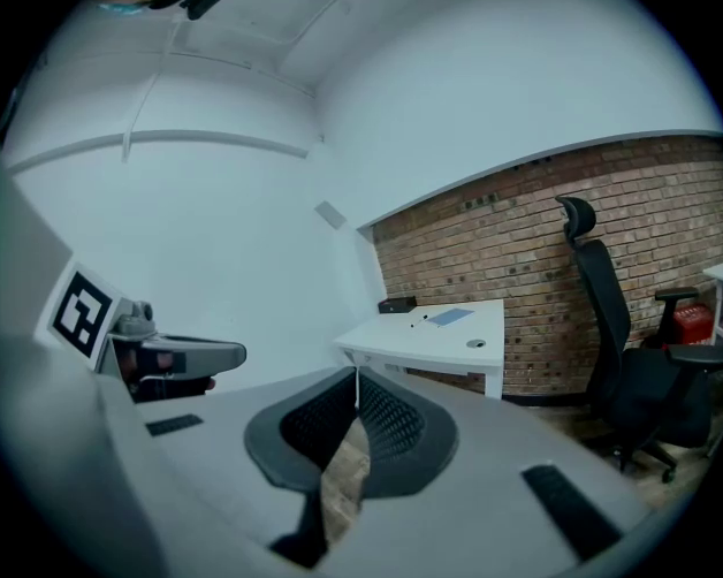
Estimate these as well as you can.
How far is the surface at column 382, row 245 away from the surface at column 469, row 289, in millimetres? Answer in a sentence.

The 3D distance between the surface at column 382, row 245 and the surface at column 469, row 289 comes to 692 millimetres.

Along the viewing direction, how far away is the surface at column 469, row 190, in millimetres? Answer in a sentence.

The surface at column 469, row 190 appears at a camera distance of 819 millimetres.

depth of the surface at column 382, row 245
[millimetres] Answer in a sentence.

The range from the camera to the surface at column 382, row 245 is 1311 millimetres.

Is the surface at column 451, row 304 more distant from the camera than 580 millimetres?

Yes.

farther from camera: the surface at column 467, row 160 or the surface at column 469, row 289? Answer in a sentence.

Of the surface at column 467, row 160 and the surface at column 469, row 289, the more distant from the viewpoint is the surface at column 469, row 289.

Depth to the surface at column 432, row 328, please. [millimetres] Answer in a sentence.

The range from the camera to the surface at column 432, row 328 is 759 millimetres.

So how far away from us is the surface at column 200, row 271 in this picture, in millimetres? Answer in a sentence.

Relative to the camera, the surface at column 200, row 271 sits at a depth of 668 millimetres.

